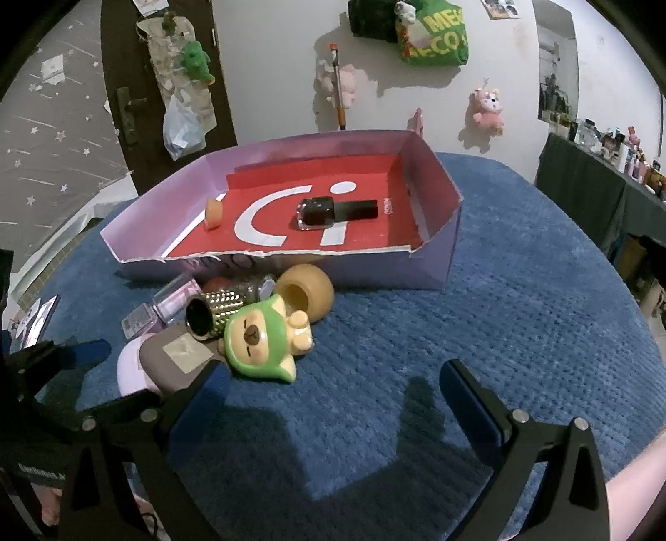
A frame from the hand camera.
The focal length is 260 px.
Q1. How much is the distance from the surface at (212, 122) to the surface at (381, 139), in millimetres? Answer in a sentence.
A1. The surface at (381, 139) lies at a distance from the surface at (212, 122) of about 1247 mm.

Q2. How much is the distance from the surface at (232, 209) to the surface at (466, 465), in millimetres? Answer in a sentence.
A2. The surface at (466, 465) lies at a distance from the surface at (232, 209) of about 344 mm.

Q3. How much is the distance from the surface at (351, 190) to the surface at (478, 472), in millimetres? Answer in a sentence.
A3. The surface at (478, 472) lies at a distance from the surface at (351, 190) of about 297 mm.

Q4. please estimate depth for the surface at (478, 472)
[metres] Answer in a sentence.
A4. Looking through the camera, the surface at (478, 472) is about 0.082 m away.

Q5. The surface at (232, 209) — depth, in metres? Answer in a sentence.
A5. The z-distance from the camera to the surface at (232, 209) is 0.303 m.

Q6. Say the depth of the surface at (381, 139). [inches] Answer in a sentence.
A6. Looking through the camera, the surface at (381, 139) is about 11.3 in away.

